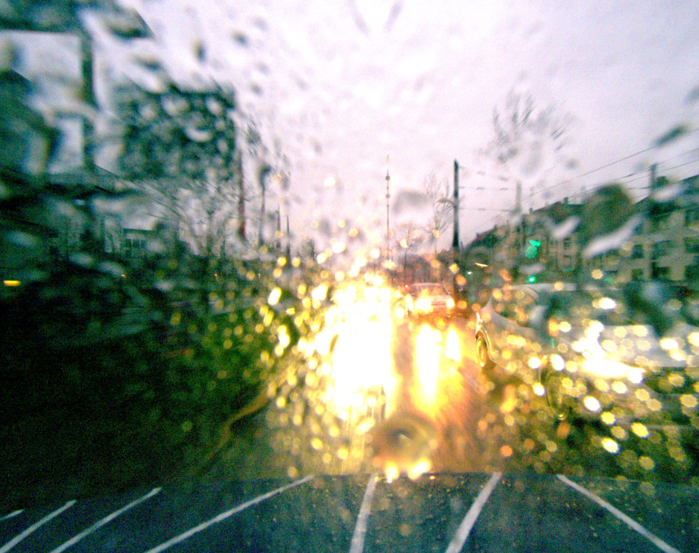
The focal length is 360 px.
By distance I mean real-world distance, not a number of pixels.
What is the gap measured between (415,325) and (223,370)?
1119cm

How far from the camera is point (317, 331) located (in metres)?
12.4

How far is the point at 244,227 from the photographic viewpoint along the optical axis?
1841 centimetres

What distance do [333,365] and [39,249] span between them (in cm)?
1722

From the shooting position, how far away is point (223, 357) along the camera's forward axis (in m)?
7.91

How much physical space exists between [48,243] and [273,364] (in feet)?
56.3

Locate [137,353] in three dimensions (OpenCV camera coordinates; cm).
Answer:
(-470, 176, 851)

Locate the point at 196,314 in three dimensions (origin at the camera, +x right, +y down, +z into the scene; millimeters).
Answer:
(-2387, 611, 5951)

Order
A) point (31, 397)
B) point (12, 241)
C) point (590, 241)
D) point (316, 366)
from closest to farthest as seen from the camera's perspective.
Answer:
point (31, 397) < point (316, 366) < point (12, 241) < point (590, 241)

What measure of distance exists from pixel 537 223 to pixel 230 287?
60.7 m

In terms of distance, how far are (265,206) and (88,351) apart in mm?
16179

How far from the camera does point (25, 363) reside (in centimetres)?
832

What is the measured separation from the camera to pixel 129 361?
7485 millimetres

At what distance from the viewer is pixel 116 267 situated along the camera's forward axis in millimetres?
20095

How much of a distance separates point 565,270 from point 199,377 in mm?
74461

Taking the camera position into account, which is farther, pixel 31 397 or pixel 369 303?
pixel 369 303

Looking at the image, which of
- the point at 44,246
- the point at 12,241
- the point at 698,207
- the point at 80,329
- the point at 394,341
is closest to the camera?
the point at 394,341

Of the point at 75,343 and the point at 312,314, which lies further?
the point at 312,314

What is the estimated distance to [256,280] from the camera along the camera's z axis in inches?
2701

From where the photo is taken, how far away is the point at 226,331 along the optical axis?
11912 millimetres

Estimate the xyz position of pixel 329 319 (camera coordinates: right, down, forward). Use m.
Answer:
(-0.81, 2.02, 16.96)

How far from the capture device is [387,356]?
8431mm

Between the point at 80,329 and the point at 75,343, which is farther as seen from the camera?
the point at 80,329
